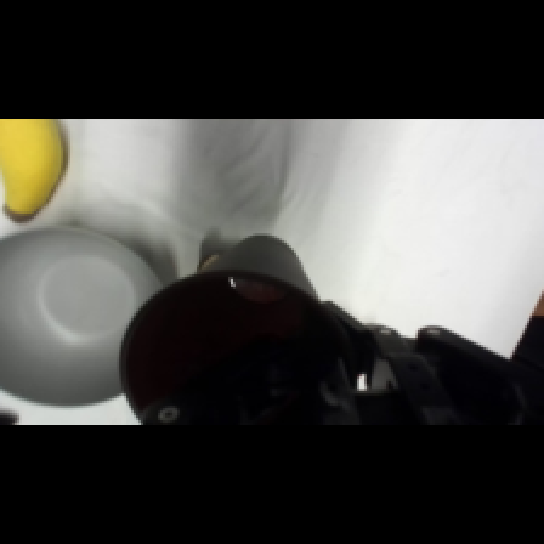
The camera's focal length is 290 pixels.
Along the viewing direction, how far away is the point at (380, 212) in inches? No need to be exact.
Answer:
15 in
Tell me how far into the scene the point at (13, 197) sits, measured from the camera. Give it in inches. No need to be exact.
Answer:
10 in
Is the point at (76, 312) nearer to the point the photo was taken from than the point at (496, 154)? True or false?
Answer:
True
Guess how far the point at (37, 146) is from the lens. Give it in inches. No need to be exact.
Answer:
9 in
depth of the point at (134, 146)
Give it in inches. No need to be exact.
Answer:
11 in
